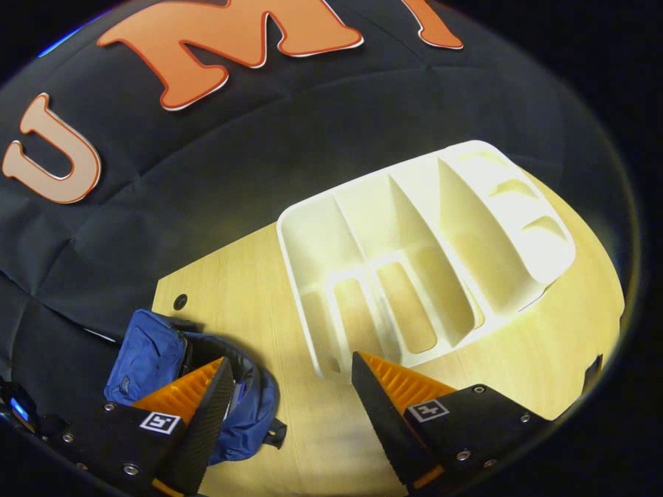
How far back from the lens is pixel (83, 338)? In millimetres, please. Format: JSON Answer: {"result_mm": 374}
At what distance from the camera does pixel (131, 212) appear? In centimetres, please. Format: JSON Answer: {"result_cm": 39.7}
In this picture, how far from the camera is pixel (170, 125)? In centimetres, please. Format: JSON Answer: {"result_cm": 28.6}
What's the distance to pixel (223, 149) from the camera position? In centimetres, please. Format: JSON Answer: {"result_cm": 37.6}
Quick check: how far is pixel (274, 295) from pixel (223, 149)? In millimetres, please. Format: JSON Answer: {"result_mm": 338}
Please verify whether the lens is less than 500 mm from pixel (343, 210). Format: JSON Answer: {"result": true}
